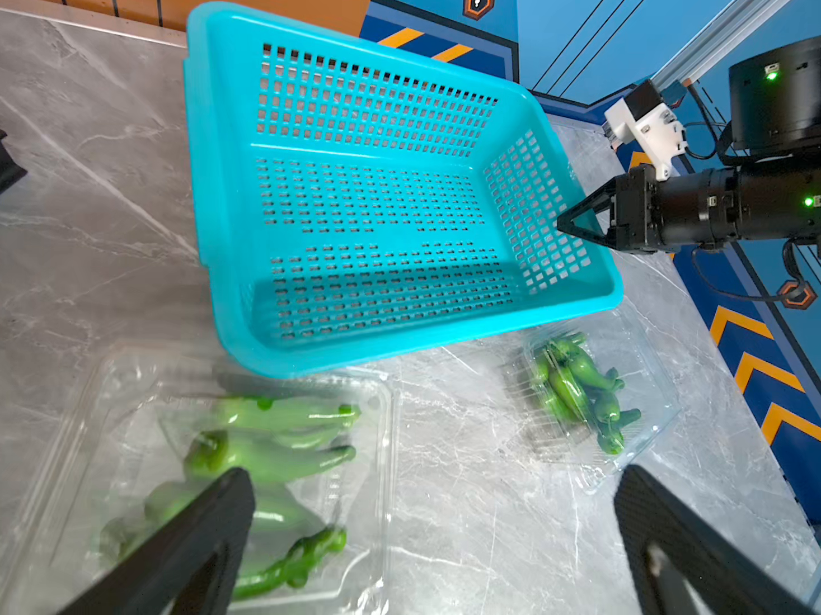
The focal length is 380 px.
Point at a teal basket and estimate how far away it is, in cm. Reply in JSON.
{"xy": [384, 183], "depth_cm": 41.0}
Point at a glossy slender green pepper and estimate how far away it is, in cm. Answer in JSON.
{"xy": [305, 411], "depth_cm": 28.3}
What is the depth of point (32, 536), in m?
0.20
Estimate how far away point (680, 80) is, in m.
0.71
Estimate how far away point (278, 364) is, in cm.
20.3
